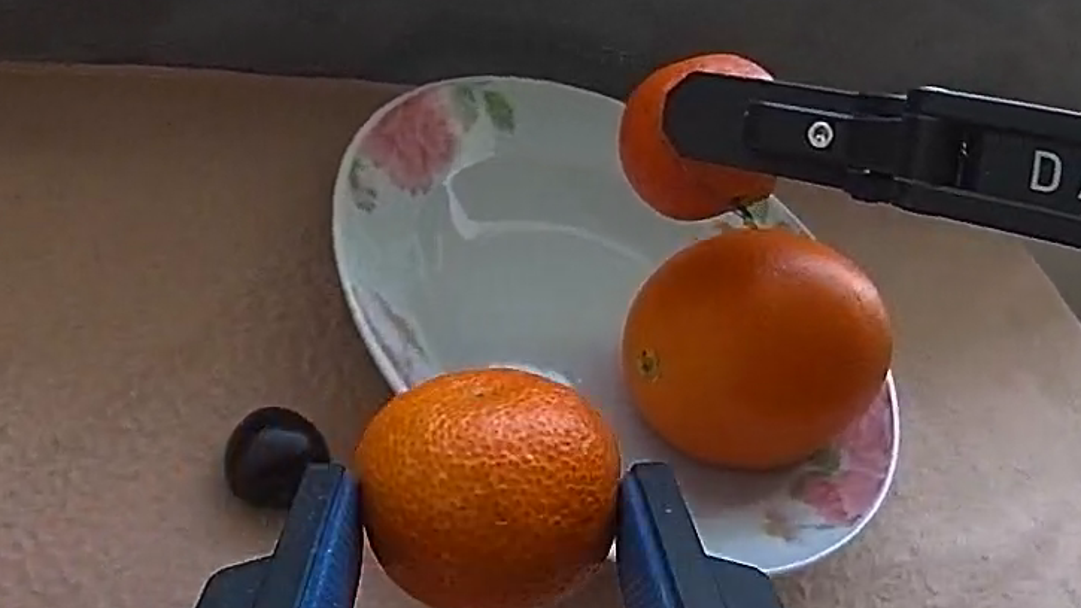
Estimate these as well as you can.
(1) Would you say the dark round fruit at (x=267, y=452) is farther from the viewer than the floral plate at (x=491, y=218), or closer to the viewer?
1) closer
2) farther
Solution: 1) closer
(2) Is the mandarin at a smaller or larger distance from the camera than the floral plate at (x=491, y=218)? Choose closer or farther.
1) farther
2) closer
Solution: 2) closer
(3) To place the dark round fruit at (x=267, y=452) at the floral plate at (x=491, y=218), would a person move it down or up in the picture?
1) down
2) up
Solution: 2) up
